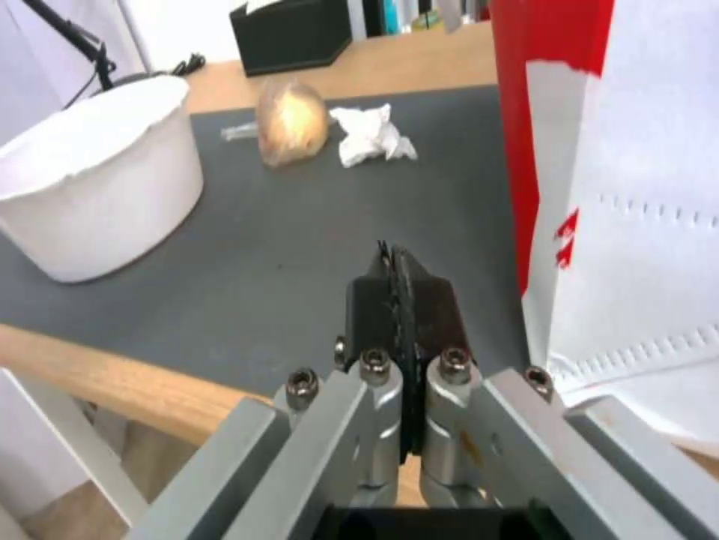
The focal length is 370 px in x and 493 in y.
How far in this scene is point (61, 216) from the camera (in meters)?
0.336

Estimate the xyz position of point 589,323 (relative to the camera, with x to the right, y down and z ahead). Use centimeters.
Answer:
(10.7, 2.0, 17.0)

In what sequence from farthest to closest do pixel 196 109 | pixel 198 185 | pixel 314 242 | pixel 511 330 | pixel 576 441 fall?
pixel 196 109 → pixel 198 185 → pixel 314 242 → pixel 511 330 → pixel 576 441

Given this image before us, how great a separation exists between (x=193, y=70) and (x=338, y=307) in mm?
850

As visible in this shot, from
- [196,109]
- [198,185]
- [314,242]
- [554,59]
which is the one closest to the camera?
[554,59]

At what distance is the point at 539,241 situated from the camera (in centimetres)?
18.2

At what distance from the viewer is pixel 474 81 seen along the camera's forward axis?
51.6 cm

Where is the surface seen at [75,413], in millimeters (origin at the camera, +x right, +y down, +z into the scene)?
(-631, 242, 795)

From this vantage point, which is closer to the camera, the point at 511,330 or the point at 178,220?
the point at 511,330

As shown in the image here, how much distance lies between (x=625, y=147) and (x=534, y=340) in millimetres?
93

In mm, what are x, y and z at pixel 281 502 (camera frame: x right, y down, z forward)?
(-13, 28, 59)

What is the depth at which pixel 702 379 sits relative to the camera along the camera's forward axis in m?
0.150

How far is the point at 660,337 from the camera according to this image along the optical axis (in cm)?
15.3

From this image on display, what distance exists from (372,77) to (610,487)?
60.8 cm

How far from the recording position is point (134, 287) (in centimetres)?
37.6

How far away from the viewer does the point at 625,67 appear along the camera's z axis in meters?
0.128

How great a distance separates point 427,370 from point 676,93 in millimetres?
113

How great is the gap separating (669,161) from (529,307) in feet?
0.290

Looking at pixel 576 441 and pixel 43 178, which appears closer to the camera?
pixel 576 441

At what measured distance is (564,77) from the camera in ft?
0.477

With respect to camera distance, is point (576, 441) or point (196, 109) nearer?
point (576, 441)

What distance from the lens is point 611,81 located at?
0.433 ft

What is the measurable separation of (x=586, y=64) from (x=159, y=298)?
0.367m
